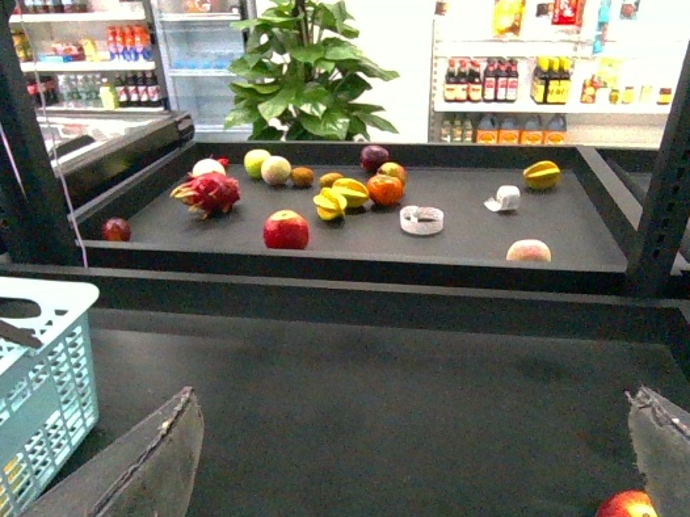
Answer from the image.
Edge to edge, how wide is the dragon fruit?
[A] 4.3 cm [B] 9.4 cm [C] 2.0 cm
B
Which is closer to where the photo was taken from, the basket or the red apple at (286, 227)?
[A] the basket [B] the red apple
A
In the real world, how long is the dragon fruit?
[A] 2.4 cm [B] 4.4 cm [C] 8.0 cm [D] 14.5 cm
D
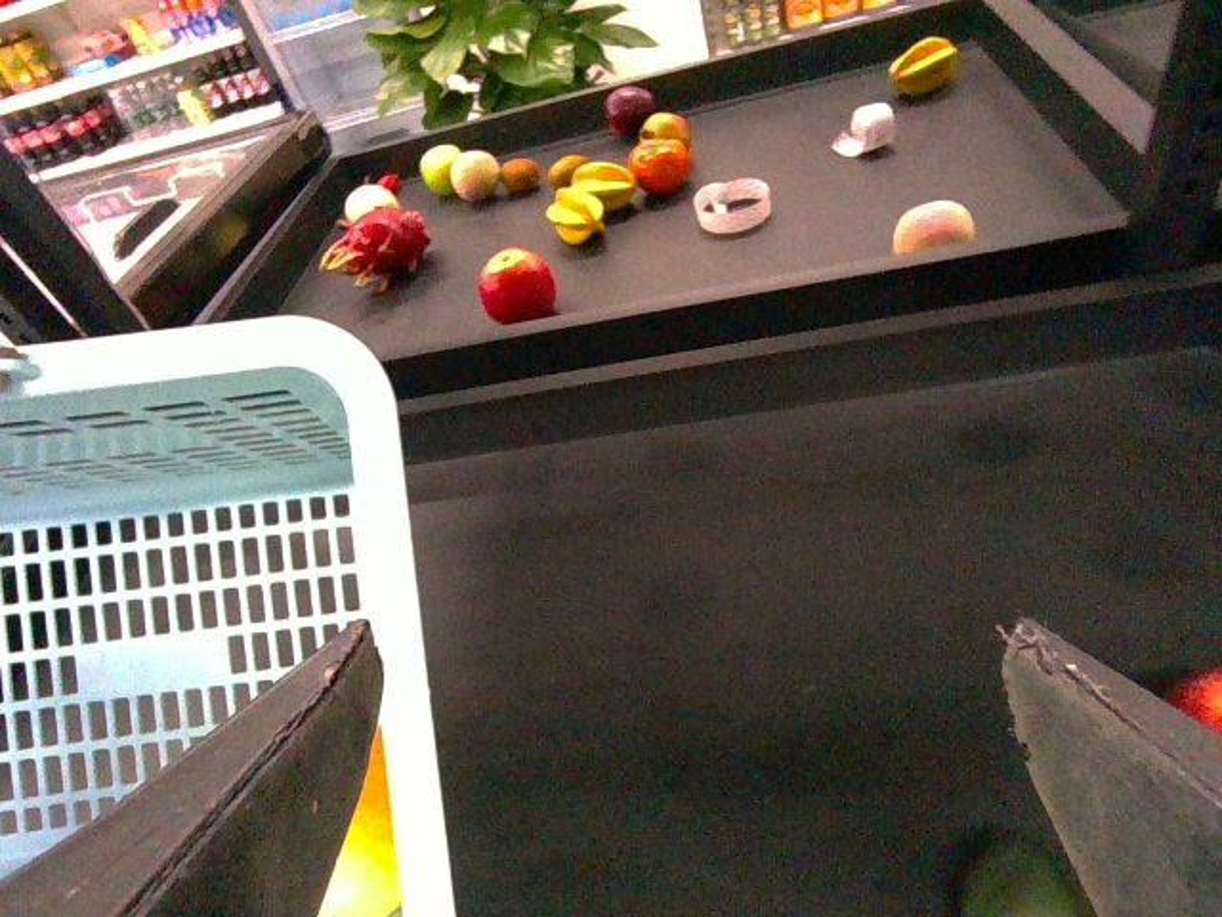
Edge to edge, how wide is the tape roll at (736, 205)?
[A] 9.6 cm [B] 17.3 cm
A
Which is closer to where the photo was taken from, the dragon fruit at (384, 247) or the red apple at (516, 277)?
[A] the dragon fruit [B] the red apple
B
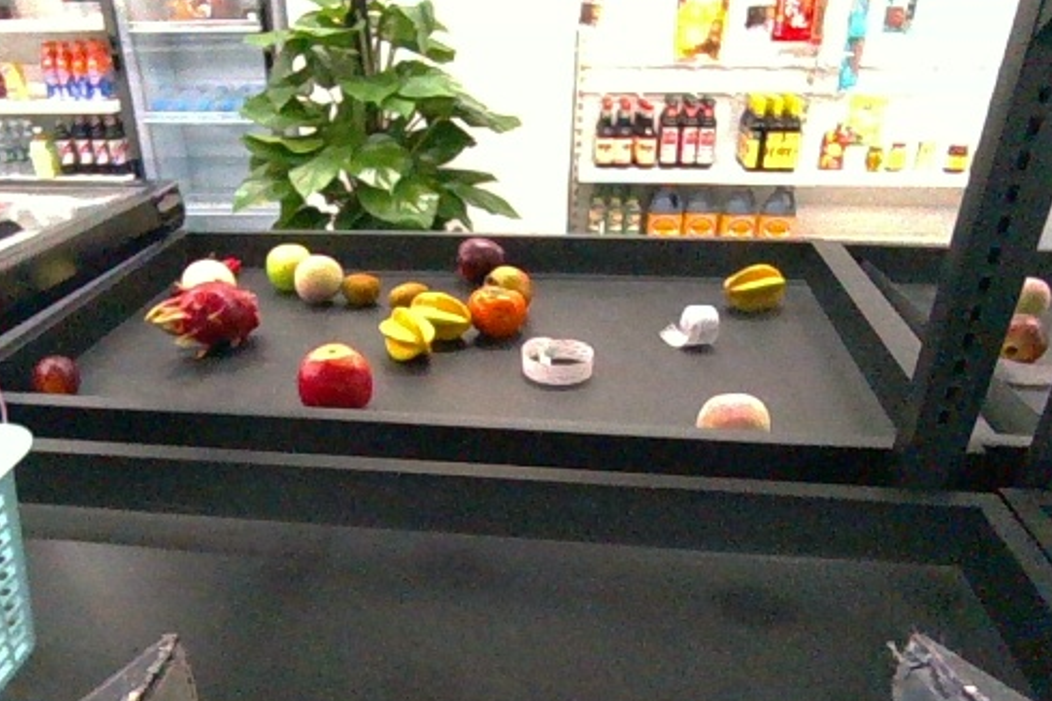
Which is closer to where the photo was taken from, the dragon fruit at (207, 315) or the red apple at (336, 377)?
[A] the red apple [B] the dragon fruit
A
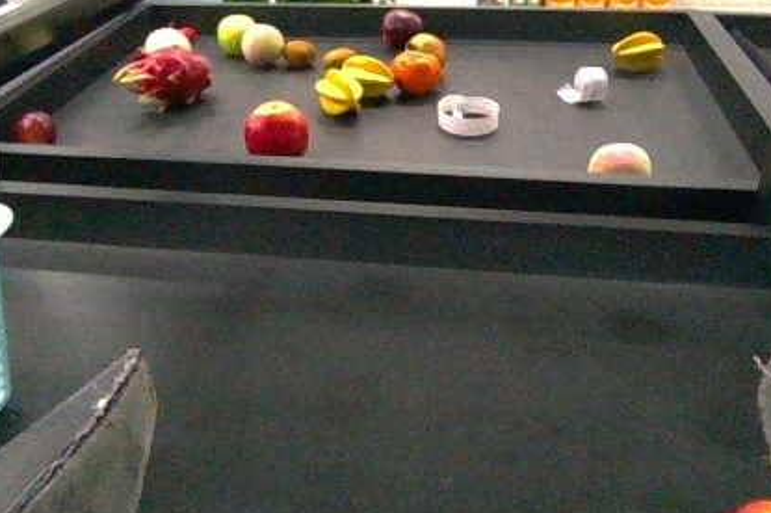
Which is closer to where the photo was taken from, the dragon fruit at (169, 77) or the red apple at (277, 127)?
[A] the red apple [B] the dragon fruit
A
